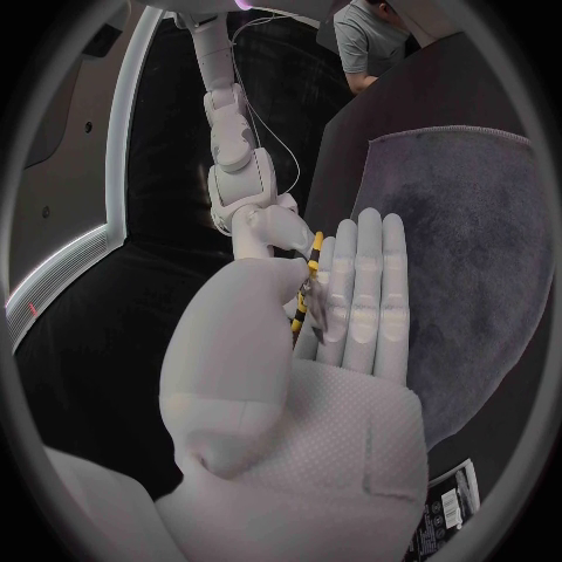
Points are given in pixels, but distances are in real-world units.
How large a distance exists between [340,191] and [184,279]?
1080 millimetres

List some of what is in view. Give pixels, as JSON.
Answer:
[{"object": "mat", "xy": [468, 234]}, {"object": "scissors", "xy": [312, 280]}]

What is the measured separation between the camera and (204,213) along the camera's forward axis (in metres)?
1.194

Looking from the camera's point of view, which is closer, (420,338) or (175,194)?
(420,338)

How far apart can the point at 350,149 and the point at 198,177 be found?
46.25 inches

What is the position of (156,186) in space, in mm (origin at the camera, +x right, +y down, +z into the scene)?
(-1075, -654, 1014)

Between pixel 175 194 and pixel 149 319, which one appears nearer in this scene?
pixel 149 319

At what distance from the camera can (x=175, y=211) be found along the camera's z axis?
3.746 ft

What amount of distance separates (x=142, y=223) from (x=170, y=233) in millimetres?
333

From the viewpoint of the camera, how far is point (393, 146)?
0.606ft

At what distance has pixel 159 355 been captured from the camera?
0.580 meters

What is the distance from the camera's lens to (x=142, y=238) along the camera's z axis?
1171 mm

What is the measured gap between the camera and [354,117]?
1.073 feet

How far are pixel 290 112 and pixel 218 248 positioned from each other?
3.521 ft

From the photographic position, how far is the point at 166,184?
1.030 m

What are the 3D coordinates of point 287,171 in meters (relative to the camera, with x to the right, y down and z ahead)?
(0.042, -0.637, 1.037)

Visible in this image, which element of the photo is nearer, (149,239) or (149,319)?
(149,319)

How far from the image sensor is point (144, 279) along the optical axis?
88.7 centimetres
